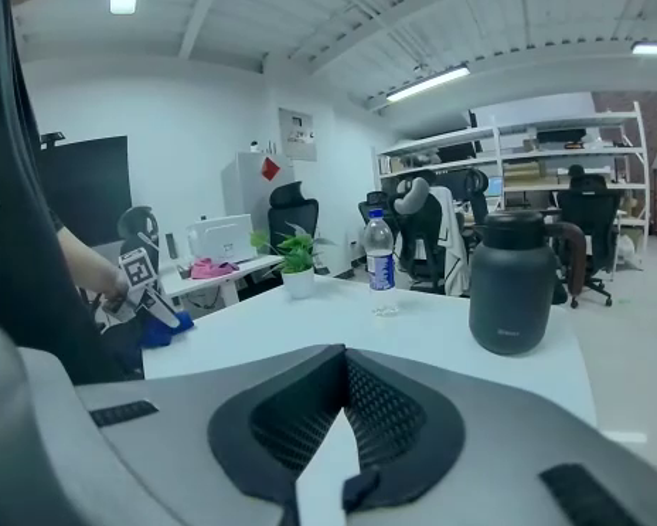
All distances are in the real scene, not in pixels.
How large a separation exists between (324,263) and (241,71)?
8.263 feet

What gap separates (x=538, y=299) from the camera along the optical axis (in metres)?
0.227

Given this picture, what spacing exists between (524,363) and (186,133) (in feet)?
8.301

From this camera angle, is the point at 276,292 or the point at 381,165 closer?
the point at 276,292

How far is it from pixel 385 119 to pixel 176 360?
4.523m

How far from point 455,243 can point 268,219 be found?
141.8 cm

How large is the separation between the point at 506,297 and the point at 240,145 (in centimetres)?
243.9

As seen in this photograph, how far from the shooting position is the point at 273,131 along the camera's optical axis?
6.635 feet

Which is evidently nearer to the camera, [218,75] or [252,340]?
[252,340]

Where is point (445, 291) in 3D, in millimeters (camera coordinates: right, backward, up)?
(898, -1512, -235)

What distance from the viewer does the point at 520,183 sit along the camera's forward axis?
6.306 ft

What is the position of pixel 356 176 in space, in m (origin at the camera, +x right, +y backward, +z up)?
(0.419, -3.129, 1.347)

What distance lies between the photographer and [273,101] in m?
1.958

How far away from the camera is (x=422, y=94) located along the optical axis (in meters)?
2.814

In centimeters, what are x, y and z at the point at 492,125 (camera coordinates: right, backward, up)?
(210.4, -195.3, 175.0)

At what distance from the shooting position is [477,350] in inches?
11.87

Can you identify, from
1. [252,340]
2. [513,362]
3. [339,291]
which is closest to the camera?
[513,362]

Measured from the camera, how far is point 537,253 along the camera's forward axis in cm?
22.5

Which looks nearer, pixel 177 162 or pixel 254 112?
pixel 177 162

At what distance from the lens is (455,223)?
4.236ft

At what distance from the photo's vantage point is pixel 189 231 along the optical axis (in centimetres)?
113.1

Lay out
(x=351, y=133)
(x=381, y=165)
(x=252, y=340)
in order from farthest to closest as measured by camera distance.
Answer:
(x=381, y=165), (x=351, y=133), (x=252, y=340)

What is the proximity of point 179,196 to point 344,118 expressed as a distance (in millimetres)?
2571
